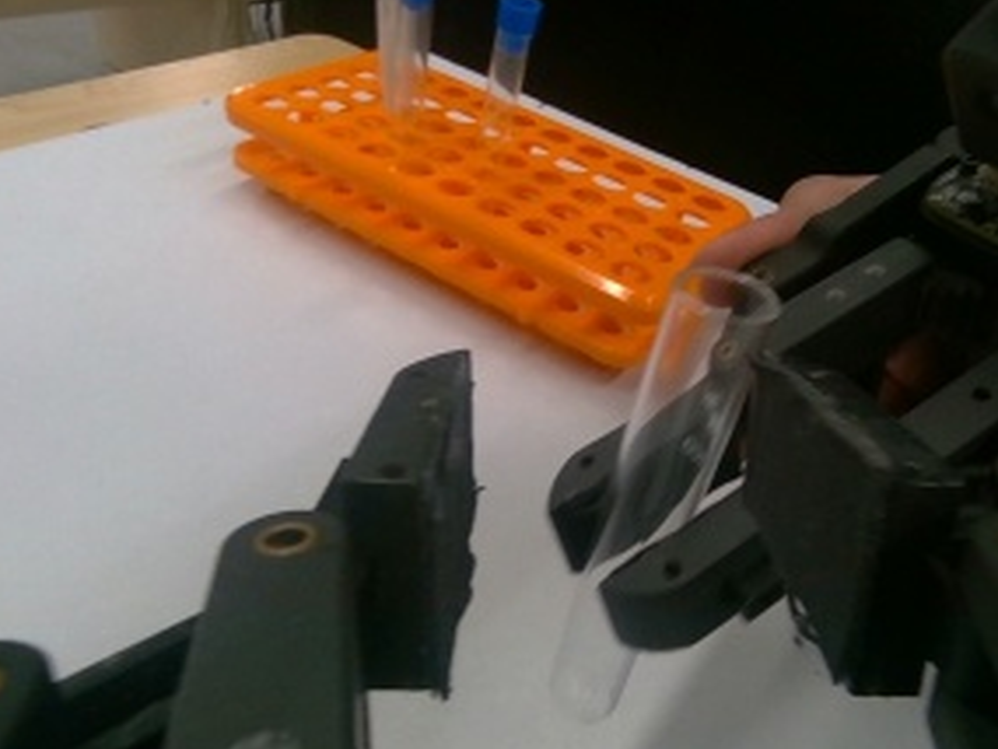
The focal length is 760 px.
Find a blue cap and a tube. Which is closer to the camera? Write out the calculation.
Blue cap: at (516, 19), depth ≈ 29.5 cm
Tube: at (688, 355), depth ≈ 10.8 cm
Compare the depths: 10.8 < 29.5
Closer to the camera: tube
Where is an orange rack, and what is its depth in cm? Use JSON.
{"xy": [537, 218], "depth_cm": 33.0}
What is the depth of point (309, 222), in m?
0.383
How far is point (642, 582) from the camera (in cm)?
11.8
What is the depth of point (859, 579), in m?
0.071
